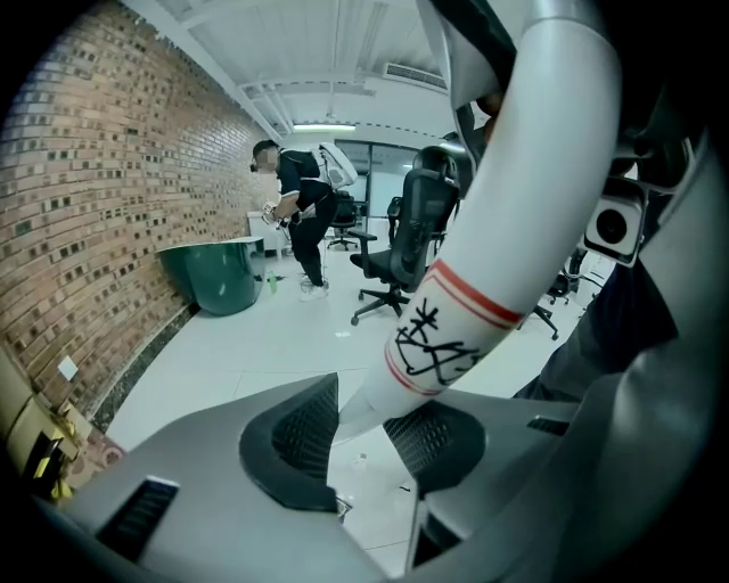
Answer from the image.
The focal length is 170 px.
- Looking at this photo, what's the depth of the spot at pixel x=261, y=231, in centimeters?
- 259.4cm
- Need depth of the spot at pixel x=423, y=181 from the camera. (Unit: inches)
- 29.3in
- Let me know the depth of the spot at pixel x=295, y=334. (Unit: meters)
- 1.152m
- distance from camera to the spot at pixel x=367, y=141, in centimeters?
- 380.9cm
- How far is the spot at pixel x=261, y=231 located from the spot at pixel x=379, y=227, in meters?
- 3.142m
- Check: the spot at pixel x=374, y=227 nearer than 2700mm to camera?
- no
